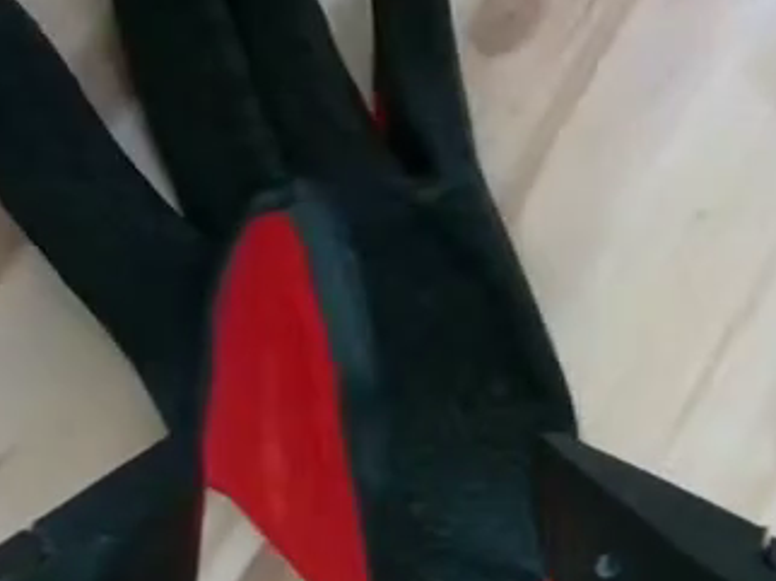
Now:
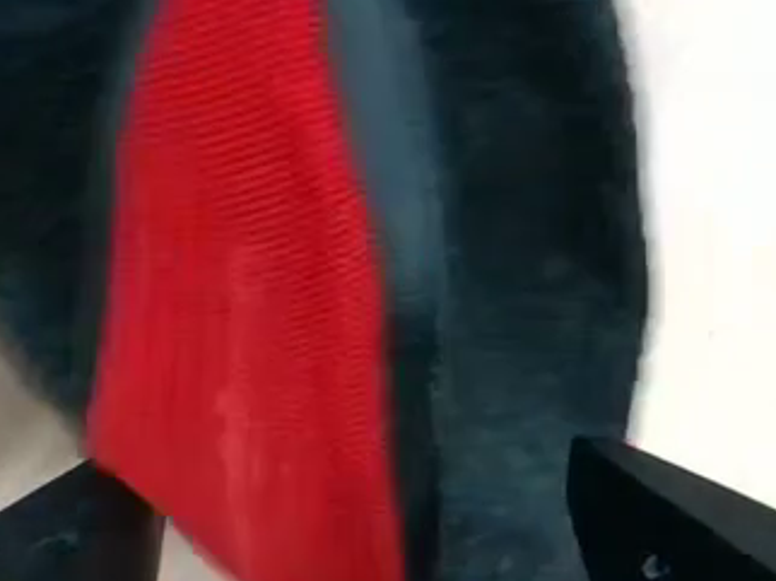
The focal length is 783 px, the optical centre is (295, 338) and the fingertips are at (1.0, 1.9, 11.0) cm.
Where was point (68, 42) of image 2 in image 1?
[195, 269]
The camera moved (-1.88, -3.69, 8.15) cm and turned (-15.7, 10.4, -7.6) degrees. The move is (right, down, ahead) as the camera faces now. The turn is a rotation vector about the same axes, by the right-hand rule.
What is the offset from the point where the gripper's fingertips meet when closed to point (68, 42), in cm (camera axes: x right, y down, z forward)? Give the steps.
In image 1: (195, 269)
Lens distortion: too large to triangulate
Depth ≈ 9.8 cm
Right of the camera = (x − centre x) × depth / focal length = (68 − 295) × 9.8 / 783 = -2.8 cm
Down from the camera = (y − centre y) × depth / focal length = (42 − 338) × 9.8 / 783 = -3.7 cm
Offset = (right, down, depth) − fingertips = (-2.8, -3.7, 9.8) − (1.0, 1.9, 11.0) = (-3.8, -5.6, -1.2) cm
If I closed now, would that point be between the fingertips? no
